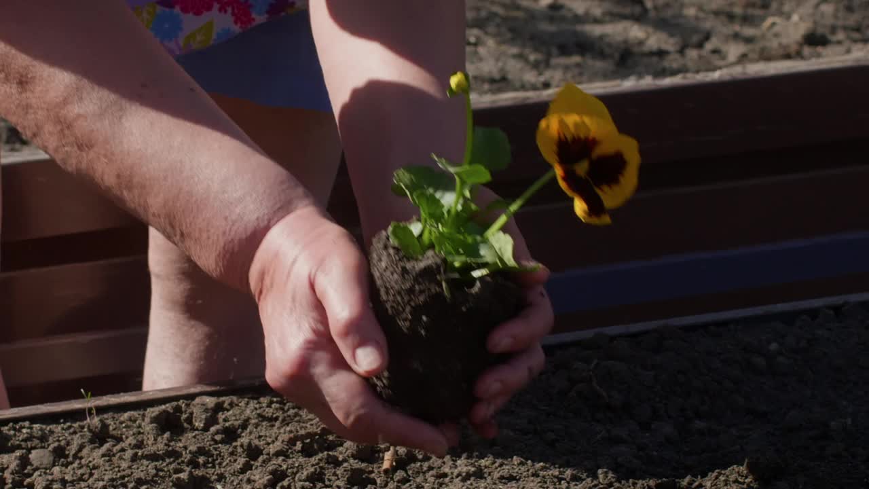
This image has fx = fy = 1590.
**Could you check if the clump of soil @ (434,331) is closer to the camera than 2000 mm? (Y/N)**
Y

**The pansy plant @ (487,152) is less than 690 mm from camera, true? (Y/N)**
N

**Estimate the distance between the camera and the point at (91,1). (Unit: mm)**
approximately 891 mm

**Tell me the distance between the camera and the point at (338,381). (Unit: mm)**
approximately 846 mm

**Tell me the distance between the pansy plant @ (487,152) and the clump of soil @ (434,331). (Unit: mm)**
approximately 104 mm

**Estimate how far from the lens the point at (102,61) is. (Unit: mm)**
approximately 883 mm

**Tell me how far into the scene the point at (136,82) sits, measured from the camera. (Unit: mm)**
approximately 885 mm

